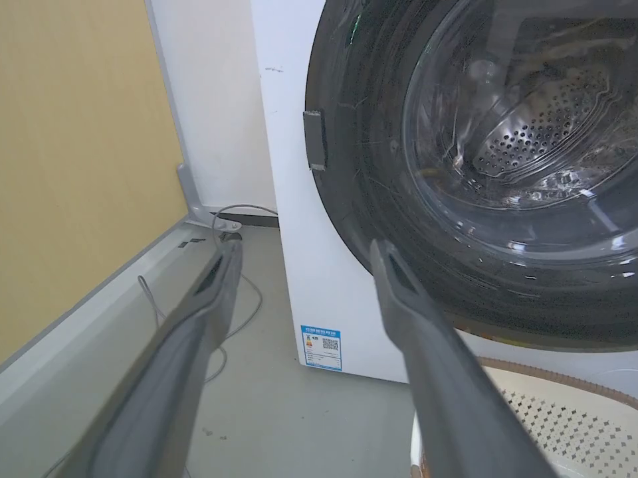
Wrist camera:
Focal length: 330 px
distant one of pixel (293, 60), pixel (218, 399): Pixel (218, 399)
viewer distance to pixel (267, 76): 0.348m
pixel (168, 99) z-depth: 0.953m
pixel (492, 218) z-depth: 0.405m
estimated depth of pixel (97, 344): 0.769m
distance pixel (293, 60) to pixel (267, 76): 0.034m
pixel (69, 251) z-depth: 0.736m
